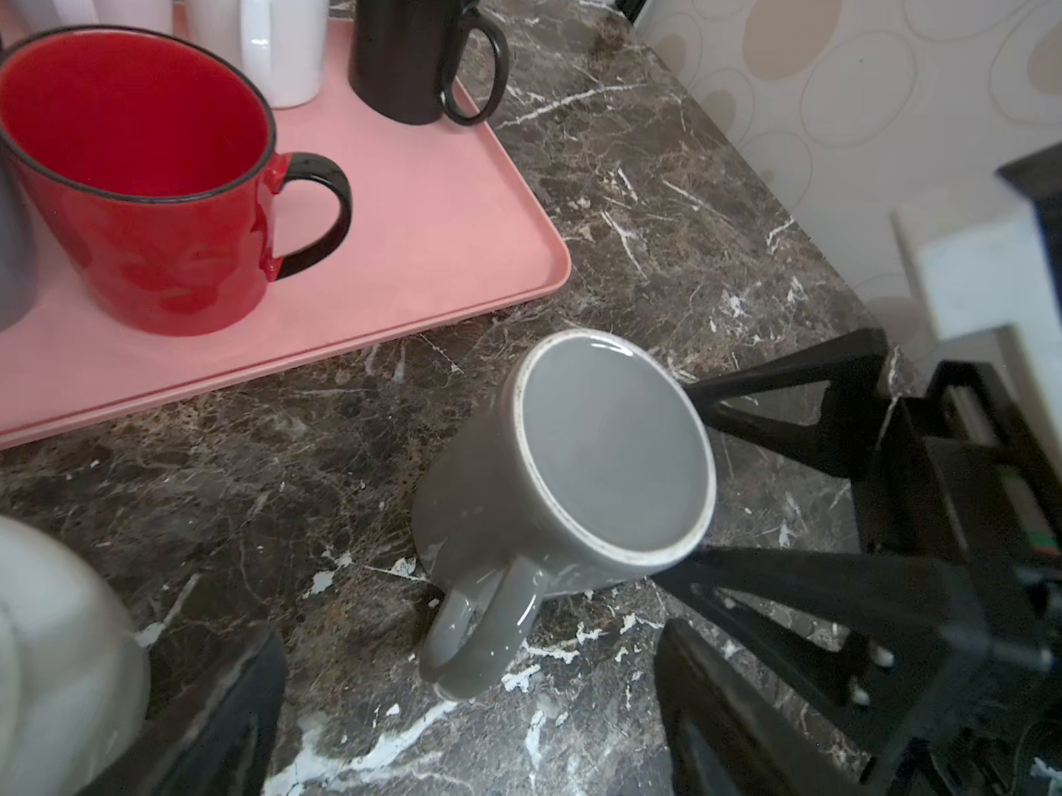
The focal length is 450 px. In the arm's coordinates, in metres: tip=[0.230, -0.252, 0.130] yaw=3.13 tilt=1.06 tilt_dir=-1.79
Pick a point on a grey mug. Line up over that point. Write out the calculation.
Grey mug: pixel (528, 490)
Spot straight below the gripper: (366, 667)
Offset right in the image ≈ 0.021 m
Offset up in the image ≈ 0.037 m
Image right, in the arm's axes = (cos(yaw), sin(yaw)) = (cos(3.13), sin(3.13)) = (-1.000, 0.012)
Image up, in the arm's axes = (-sin(yaw), cos(yaw)) = (-0.012, -1.000)
Move = offset right * image right + offset up * image up = 0.021 * (-1.000, 0.012) + 0.037 * (-0.012, -1.000) = (-0.021, -0.037) m
Target = tip + move = (0.230, -0.252) + (-0.021, -0.037) = (0.209, -0.289) m
Length of the move = sqrt((-0.021)^2 + (-0.037)^2) = 0.043 m
Lined up to begin with (within 0.02 m)? 0.043 >= 0.02, so no
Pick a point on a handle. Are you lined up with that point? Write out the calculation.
Handle: pixel (505, 617)
Spot straight below the gripper: (366, 667)
Offset right in the image ≈ 0.024 m
Offset up in the image ≈ 0.010 m
Image right, in the arm's axes = (cos(yaw), sin(yaw)) = (cos(3.13), sin(3.13)) = (-1.000, 0.012)
Image up, in the arm's axes = (-sin(yaw), cos(yaw)) = (-0.012, -1.000)
Move = offset right * image right + offset up * image up = 0.024 * (-1.000, 0.012) + 0.010 * (-0.012, -1.000) = (-0.024, -0.010) m
Target = tip + move = (0.230, -0.252) + (-0.024, -0.010) = (0.206, -0.262) m
Length of the move = sqrt((-0.024)^2 + (-0.010)^2) = 0.026 m
Lined up (within 0.02 m)? 0.026 >= 0.02, so no
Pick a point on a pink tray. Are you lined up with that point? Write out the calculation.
Pink tray: pixel (451, 251)
Spot straight below the gripper: (366, 667)
Offset right in the image ≈ 0.029 m
Offset up in the image ≈ 0.231 m
Image right, in the arm's axes = (cos(yaw), sin(yaw)) = (cos(3.13), sin(3.13)) = (-1.000, 0.012)
Image up, in the arm's axes = (-sin(yaw), cos(yaw)) = (-0.012, -1.000)
Move = offset right * image right + offset up * image up = 0.029 * (-1.000, 0.012) + 0.231 * (-0.012, -1.000) = (-0.032, -0.231) m
Target = tip + move = (0.230, -0.252) + (-0.032, -0.231) = (0.198, -0.483) m
Length of the move = sqrt((-0.032)^2 + (-0.231)^2) = 0.233 m
Lined up (within 0.02 m)? 0.233 >= 0.02, so no
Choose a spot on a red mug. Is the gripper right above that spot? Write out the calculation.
Red mug: pixel (131, 127)
Spot straight below the gripper: (366, 667)
Offset right in the image ≈ -0.135 m
Offset up in the image ≈ 0.187 m
Image right, in the arm's axes = (cos(yaw), sin(yaw)) = (cos(3.13), sin(3.13)) = (-1.000, 0.012)
Image up, in the arm's axes = (-sin(yaw), cos(yaw)) = (-0.012, -1.000)
Move = offset right * image right + offset up * image up = -0.135 * (-1.000, 0.012) + 0.187 * (-0.012, -1.000) = (0.133, -0.189) m
Target = tip + move = (0.230, -0.252) + (0.133, -0.189) = (0.363, -0.441) m
Length of the move = sqrt(0.133^2 + (-0.189)^2) = 0.231 m
Lined up (within 0.02 m)? 0.231 >= 0.02, so no
